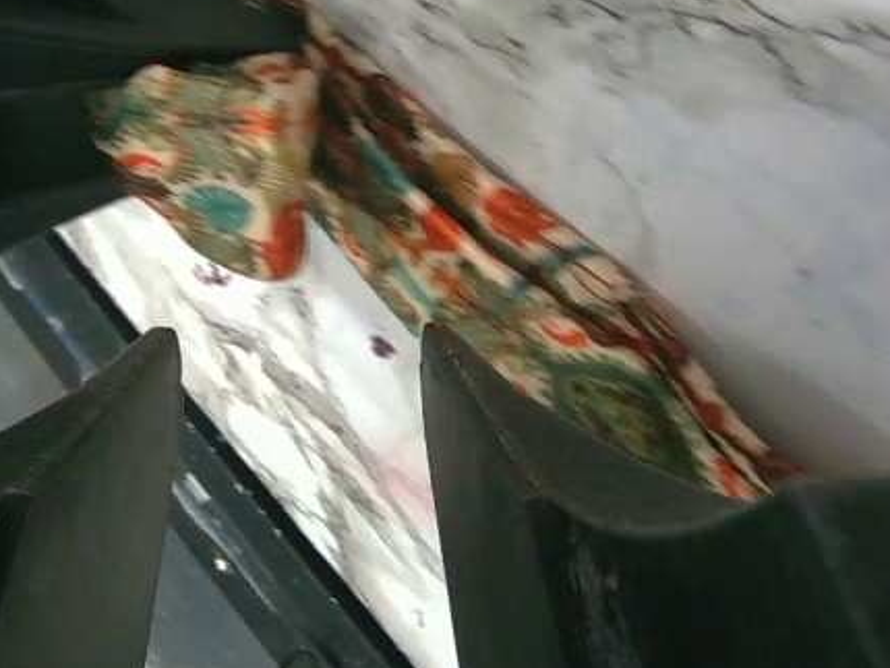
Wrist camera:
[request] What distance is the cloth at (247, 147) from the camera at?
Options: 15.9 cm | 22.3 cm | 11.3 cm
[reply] 15.9 cm
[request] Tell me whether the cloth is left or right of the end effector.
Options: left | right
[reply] left
